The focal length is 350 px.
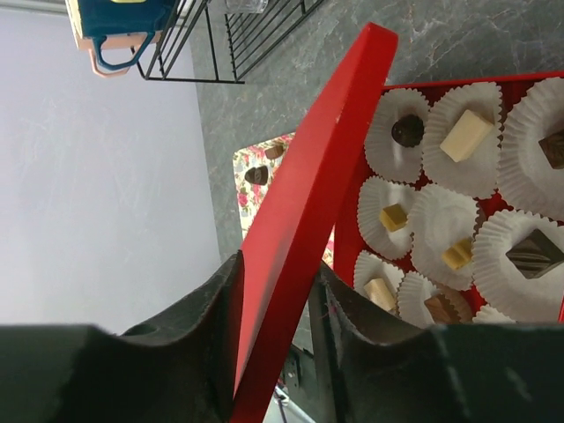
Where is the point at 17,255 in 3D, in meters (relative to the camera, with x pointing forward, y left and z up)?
(0.718, 0.555, -0.090)

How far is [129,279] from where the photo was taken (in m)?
0.827

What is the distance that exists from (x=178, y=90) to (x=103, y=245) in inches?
16.66

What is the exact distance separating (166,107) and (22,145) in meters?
0.317

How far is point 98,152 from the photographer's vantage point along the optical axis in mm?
788

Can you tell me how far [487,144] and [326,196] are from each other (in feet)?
0.638

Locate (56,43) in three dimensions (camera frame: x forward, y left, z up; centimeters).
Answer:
(74.3, 48.7, 36.8)

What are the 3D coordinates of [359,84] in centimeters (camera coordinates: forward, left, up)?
(12.7, -2.9, 4.8)

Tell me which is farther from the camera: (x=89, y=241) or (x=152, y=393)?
(x=89, y=241)

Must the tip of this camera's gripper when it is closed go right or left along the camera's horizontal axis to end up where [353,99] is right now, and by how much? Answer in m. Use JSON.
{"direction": "right", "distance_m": 0.029}

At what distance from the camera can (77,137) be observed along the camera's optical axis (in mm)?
767

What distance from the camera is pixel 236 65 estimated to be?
61.9 cm

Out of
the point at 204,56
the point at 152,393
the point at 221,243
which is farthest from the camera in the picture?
the point at 221,243

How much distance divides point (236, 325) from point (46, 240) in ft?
2.659

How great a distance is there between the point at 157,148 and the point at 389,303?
69.2 cm

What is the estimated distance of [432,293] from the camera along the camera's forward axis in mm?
322

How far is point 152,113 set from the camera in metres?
0.843

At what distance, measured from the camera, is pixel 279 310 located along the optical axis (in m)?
0.120

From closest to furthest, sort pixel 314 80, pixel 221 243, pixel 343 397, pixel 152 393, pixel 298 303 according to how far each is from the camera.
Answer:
pixel 152 393 < pixel 343 397 < pixel 298 303 < pixel 314 80 < pixel 221 243

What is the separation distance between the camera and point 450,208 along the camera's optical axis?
11.26 inches

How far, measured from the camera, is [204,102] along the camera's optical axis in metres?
0.791

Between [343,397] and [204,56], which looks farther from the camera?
[204,56]

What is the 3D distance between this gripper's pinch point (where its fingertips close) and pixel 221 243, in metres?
0.714

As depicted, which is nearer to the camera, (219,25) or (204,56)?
(219,25)

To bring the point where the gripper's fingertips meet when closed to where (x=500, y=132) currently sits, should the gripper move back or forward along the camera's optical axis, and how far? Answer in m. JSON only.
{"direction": "forward", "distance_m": 0.085}

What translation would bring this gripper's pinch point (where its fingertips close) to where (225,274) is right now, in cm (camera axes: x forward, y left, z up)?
(-3.4, 1.6, 0.0)

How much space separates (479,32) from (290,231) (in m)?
0.243
